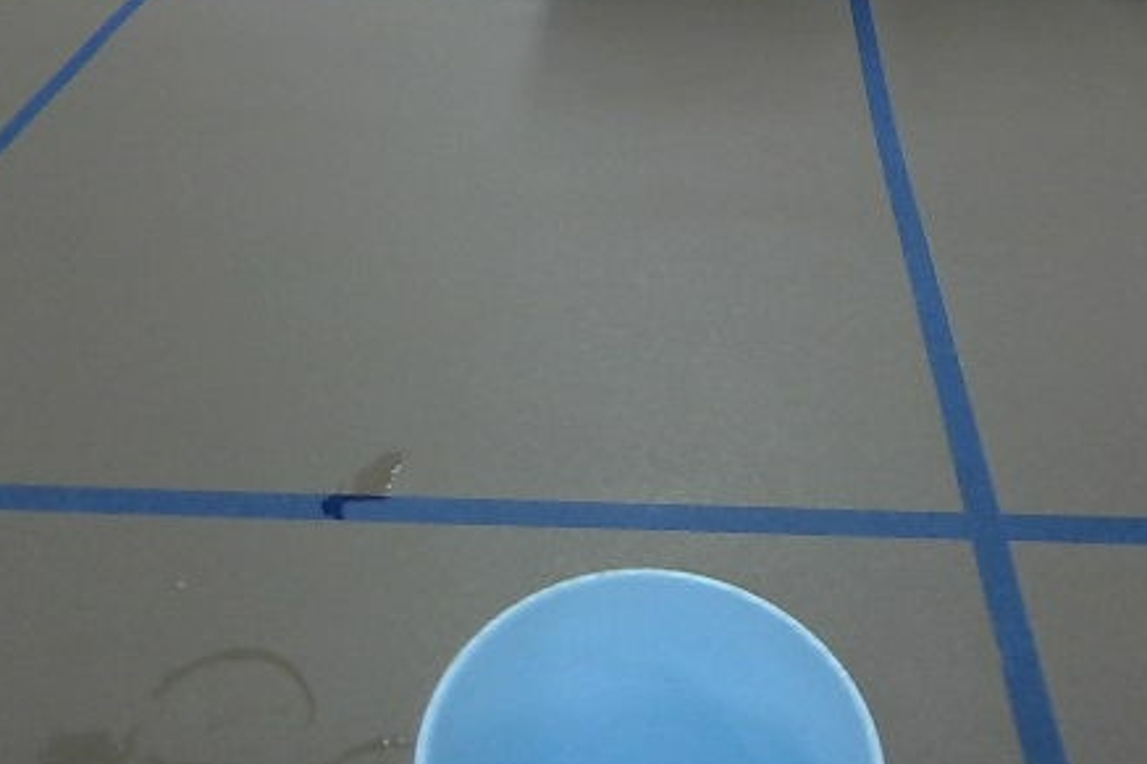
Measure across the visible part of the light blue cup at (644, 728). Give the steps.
Actual span: about 7.7 cm
Endpoints: (421, 728), (875, 728)
Apparent span = 875 - 421 = 454 px
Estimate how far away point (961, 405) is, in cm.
38.7
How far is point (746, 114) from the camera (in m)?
0.549
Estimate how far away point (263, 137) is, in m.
0.545
